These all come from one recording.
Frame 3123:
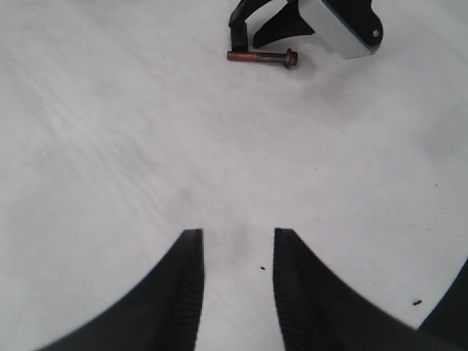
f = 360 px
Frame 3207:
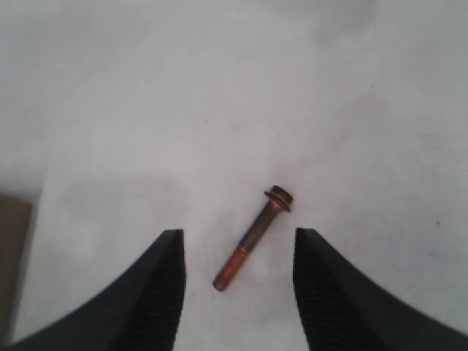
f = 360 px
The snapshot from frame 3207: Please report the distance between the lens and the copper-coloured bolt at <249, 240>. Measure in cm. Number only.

20.5

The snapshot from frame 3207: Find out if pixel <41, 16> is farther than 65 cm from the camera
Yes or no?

no

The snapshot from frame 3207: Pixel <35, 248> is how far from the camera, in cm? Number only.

24.4

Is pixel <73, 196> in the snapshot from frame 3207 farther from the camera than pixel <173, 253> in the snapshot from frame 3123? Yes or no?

yes

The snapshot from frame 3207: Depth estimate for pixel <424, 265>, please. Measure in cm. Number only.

19.9

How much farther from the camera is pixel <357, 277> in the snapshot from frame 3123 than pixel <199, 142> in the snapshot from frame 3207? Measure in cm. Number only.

5.2

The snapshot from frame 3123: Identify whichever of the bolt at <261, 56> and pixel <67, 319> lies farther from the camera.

bolt at <261, 56>

